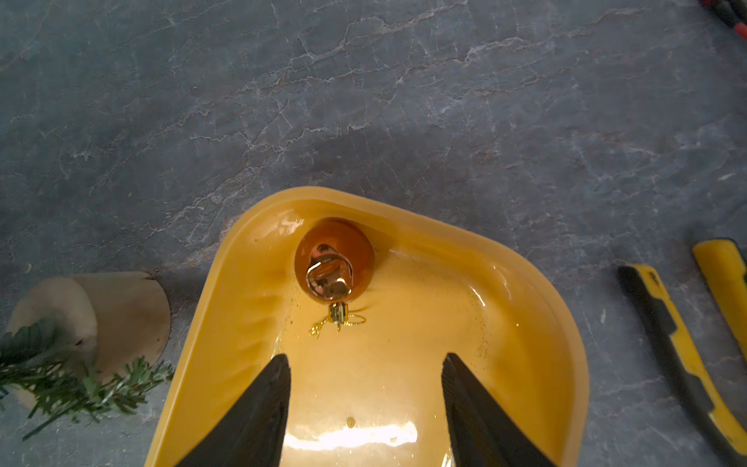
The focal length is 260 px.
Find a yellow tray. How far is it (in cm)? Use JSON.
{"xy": [457, 295], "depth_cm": 16.0}
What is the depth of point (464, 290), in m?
0.160
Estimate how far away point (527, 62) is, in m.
0.172
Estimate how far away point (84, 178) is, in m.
0.234
